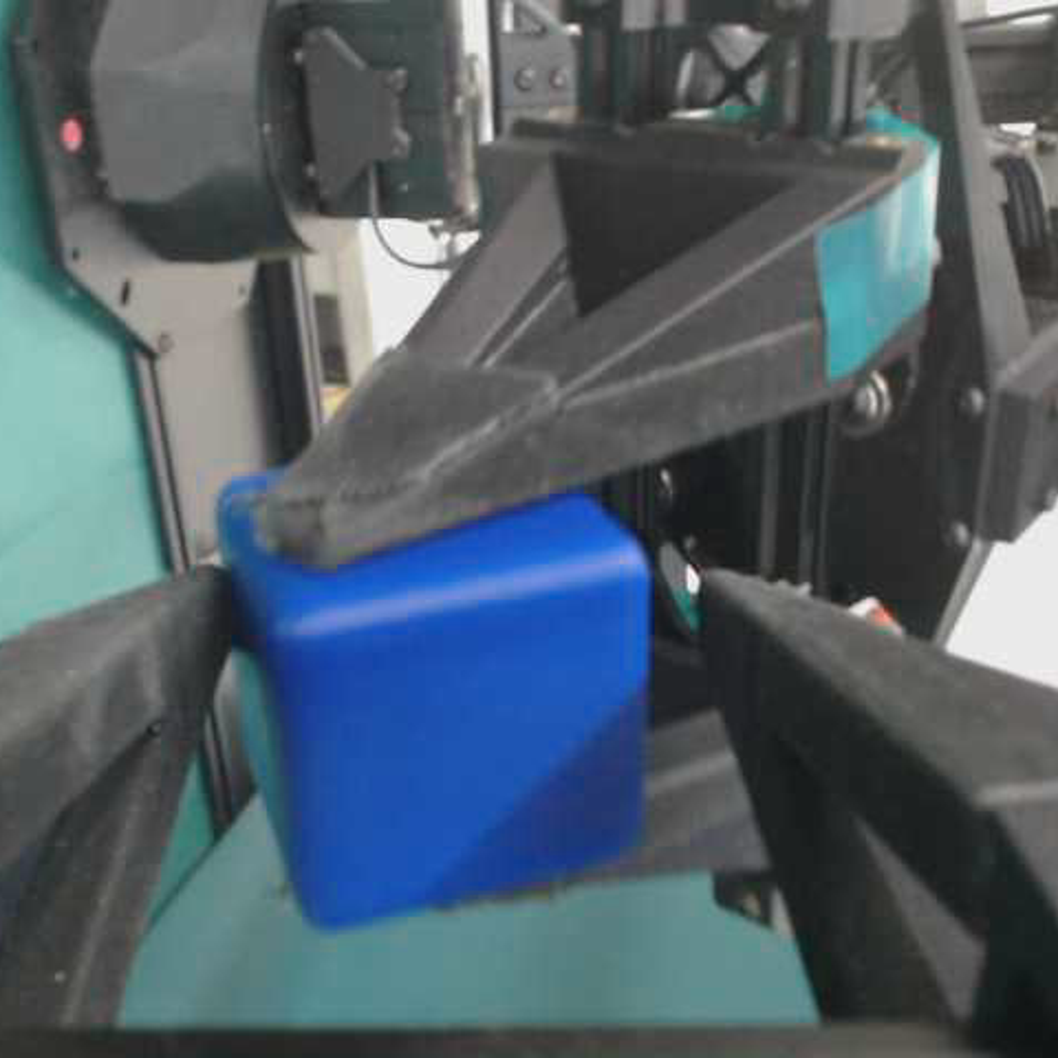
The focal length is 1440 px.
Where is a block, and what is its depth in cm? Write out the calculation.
Location: (450, 728)
Opposite edges: (265, 707), (649, 648)
Apparent span = √((649 − 265)² + (707 − 648)²) = 389 px
True span ≈ 4.1 cm
Distance = focal length × true span ÷ apparent span = 1440 × 4.1 ÷ 389 = 15.2 cm
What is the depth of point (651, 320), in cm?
16.5
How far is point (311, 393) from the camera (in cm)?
74.6
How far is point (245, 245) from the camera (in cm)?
57.1
